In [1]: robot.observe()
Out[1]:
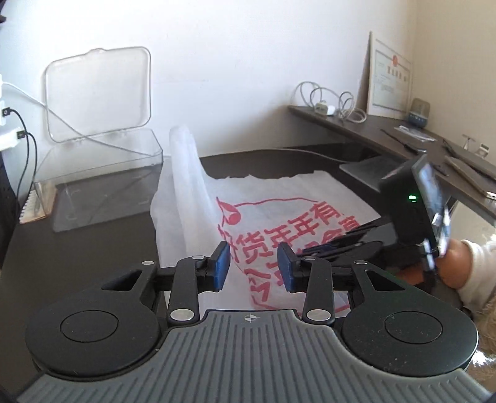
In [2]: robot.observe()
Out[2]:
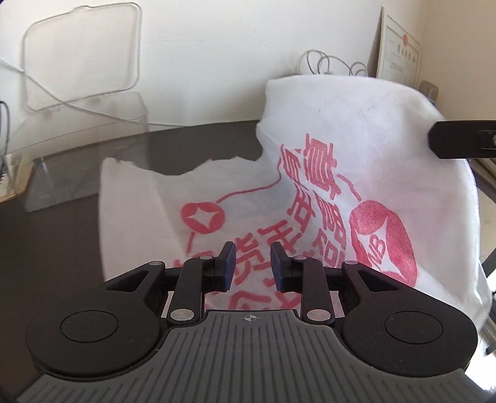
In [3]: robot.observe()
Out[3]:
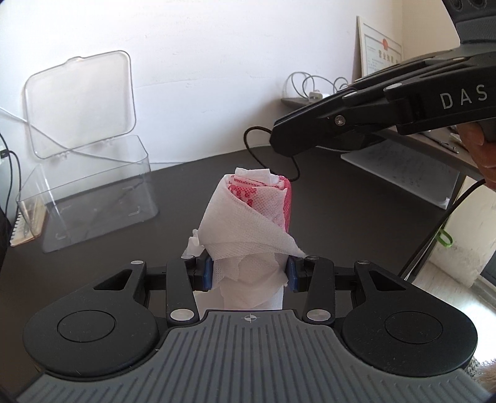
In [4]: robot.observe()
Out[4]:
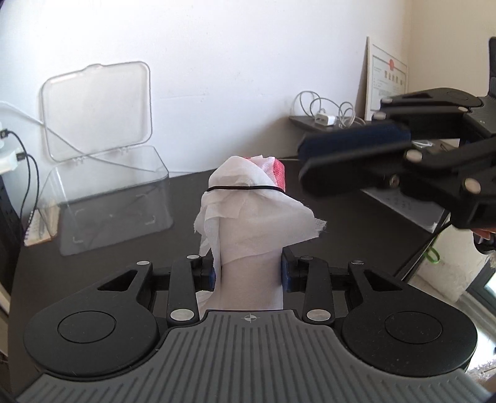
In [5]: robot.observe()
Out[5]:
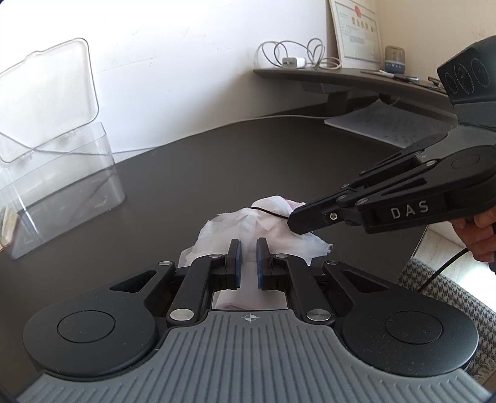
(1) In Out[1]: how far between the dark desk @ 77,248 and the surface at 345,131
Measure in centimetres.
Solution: 57
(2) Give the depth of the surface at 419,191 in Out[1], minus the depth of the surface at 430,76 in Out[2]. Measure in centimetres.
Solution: -65
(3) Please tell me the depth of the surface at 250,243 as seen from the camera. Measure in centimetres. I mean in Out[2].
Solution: 27
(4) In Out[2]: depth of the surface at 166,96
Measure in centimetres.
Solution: 44
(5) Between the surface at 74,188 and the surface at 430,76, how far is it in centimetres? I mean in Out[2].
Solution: 136
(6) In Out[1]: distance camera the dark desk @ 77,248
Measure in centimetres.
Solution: 28
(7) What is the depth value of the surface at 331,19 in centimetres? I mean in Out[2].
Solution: 50
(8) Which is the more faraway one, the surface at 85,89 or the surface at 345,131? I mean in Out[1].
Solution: surface at 345,131
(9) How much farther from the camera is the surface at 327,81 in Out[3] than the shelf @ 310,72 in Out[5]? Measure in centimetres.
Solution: 29
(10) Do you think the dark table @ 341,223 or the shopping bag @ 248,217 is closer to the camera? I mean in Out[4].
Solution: shopping bag
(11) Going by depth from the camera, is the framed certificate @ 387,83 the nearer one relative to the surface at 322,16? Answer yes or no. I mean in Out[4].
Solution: no
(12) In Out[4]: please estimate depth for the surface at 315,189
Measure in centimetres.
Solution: 10
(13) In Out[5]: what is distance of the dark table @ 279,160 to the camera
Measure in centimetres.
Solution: 37
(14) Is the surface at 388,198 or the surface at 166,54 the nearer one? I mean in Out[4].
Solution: surface at 166,54
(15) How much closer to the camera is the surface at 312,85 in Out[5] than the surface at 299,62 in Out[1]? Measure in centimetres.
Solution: 11
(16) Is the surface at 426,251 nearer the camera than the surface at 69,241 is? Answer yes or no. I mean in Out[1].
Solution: yes
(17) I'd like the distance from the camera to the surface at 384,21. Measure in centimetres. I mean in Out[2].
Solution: 58
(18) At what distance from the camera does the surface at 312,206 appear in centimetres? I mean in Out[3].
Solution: 40
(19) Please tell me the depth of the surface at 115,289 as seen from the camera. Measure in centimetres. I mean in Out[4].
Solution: 8
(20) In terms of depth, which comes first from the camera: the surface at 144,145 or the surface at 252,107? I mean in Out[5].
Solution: surface at 144,145
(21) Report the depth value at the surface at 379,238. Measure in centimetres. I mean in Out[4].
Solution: 40
